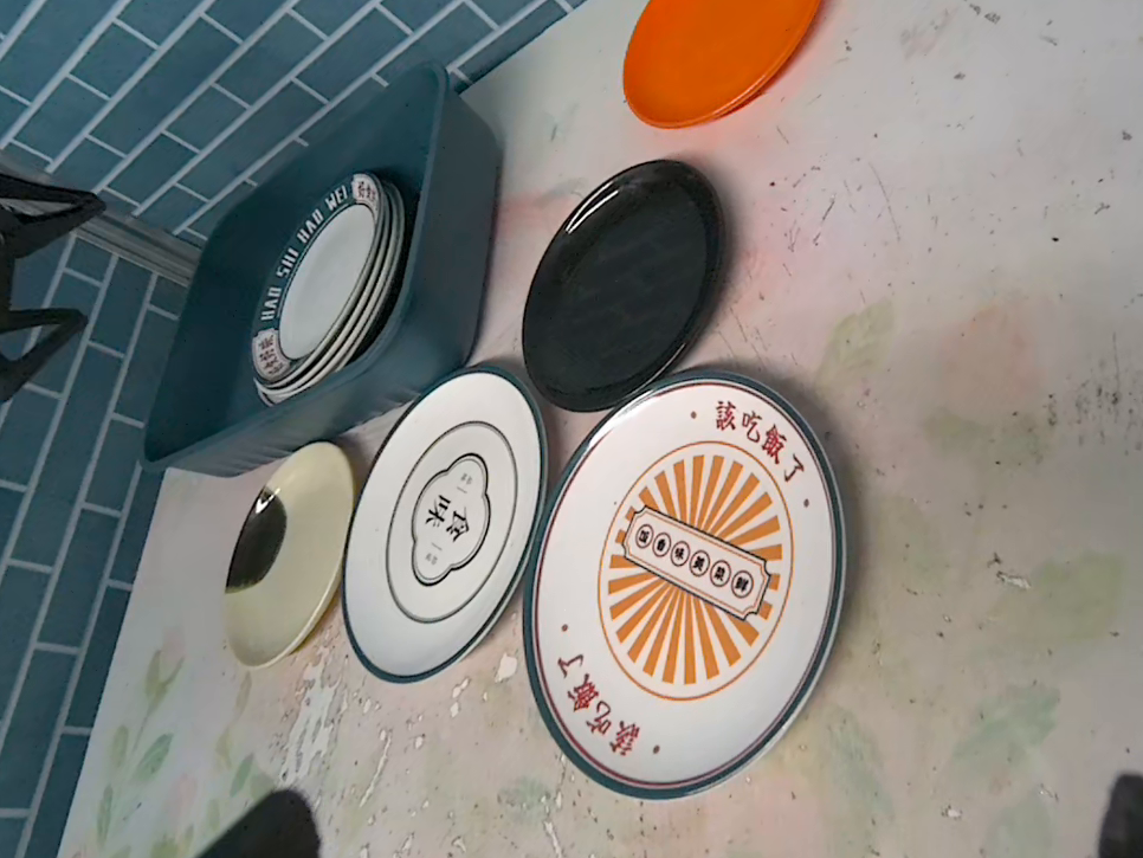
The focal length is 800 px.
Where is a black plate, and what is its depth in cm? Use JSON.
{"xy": [631, 266], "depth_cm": 48.1}
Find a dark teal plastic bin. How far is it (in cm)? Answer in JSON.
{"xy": [450, 163], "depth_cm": 55.7}
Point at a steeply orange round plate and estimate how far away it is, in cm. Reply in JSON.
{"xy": [725, 20], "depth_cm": 52.3}
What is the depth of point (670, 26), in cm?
54.3
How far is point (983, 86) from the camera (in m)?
0.39
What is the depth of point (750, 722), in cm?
32.3
